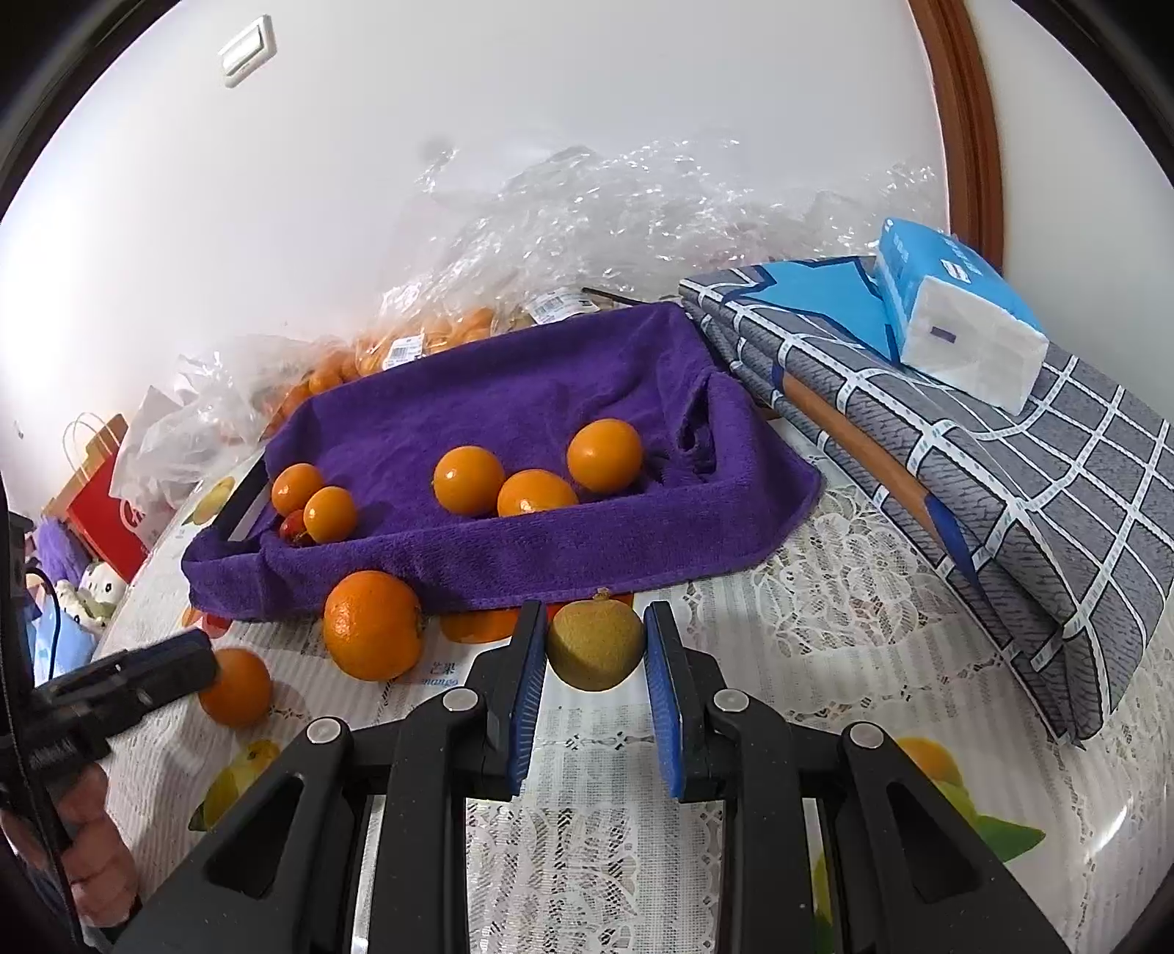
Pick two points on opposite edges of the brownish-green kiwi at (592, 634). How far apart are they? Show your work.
Physical size ≈ 2.3 cm
Opposite edges: (581, 601), (612, 688)
Size in the image = √((612 − 581)² + (688 − 601)²) = 92 px
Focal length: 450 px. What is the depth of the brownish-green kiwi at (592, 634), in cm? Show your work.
Distance = focal length × physical size ÷ size in the image = 450 × 2.3 ÷ 92 = 11.2 cm
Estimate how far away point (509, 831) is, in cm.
10.9
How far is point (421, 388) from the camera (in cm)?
33.3
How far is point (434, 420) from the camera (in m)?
0.311
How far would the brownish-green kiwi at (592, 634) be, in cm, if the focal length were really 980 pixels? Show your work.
Distance = focal length × physical size ÷ size in the image = 980 × 2.3 ÷ 92 = 24.5 cm
